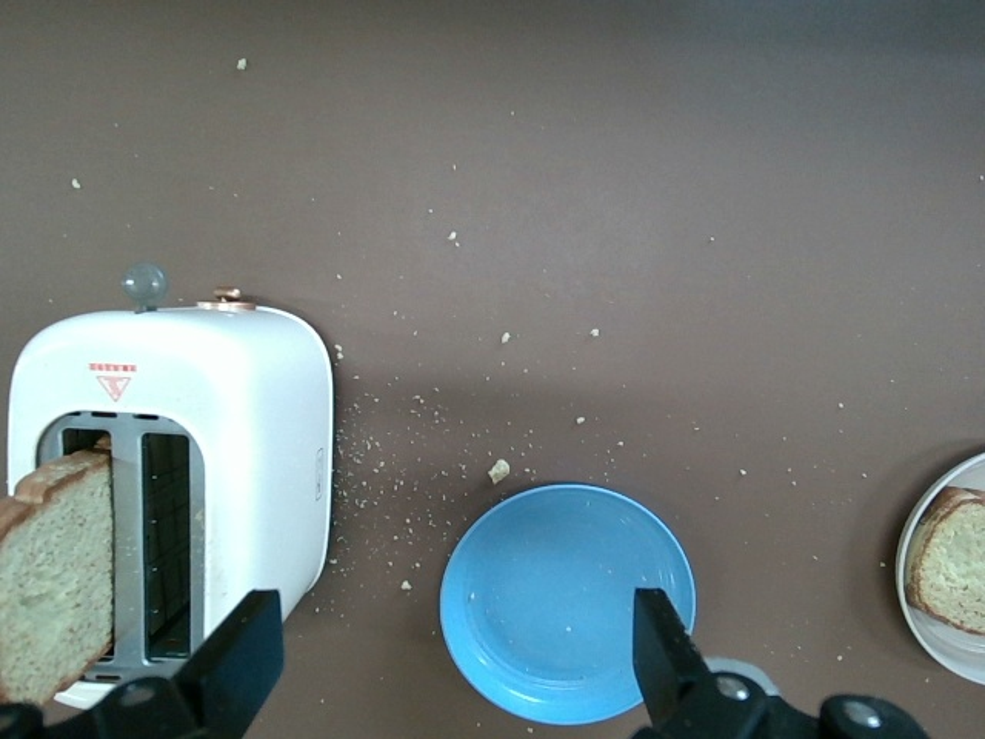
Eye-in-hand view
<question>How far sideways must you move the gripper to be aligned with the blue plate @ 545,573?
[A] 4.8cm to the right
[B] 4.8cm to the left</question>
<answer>A</answer>
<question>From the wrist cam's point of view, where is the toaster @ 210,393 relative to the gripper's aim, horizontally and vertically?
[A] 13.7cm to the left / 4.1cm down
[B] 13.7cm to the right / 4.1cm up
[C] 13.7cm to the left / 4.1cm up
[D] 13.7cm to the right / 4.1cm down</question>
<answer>C</answer>
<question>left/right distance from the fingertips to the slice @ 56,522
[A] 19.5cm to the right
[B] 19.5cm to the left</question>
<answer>B</answer>
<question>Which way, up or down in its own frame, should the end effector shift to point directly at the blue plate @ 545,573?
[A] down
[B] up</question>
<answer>A</answer>
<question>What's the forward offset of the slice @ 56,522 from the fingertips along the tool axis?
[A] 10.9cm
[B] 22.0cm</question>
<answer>A</answer>
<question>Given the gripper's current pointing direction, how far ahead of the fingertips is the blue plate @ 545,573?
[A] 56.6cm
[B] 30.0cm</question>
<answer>B</answer>
